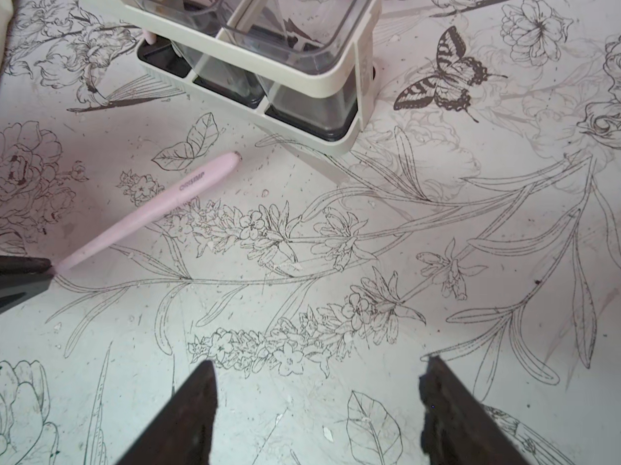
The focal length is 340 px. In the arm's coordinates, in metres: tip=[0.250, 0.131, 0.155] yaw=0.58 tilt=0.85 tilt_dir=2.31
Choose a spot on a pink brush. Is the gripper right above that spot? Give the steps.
Pink brush: at (208, 175)
Where the gripper would land: (358, 350)
Offset right in the picture: about -0.085 m
Offset up in the picture: about 0.095 m
Picture right, in the arm's axes = (cos(yaw), sin(yaw)) = (cos(0.58), sin(0.58)) = (0.836, 0.548)
Picture up, in the arm's axes = (-sin(yaw), cos(yaw)) = (-0.548, 0.836)
Move = offset right * picture right + offset up * picture up = -0.085 * (0.836, 0.548) + 0.095 * (-0.548, 0.836) = (-0.123, 0.033) m
Goal = tip + move = (0.250, 0.131) + (-0.123, 0.033) = (0.127, 0.164) m
Length of the move = sqrt((-0.123)^2 + 0.033^2) = 0.127 m
Lined up (within 0.02 m)? 0.127 >= 0.02, so no
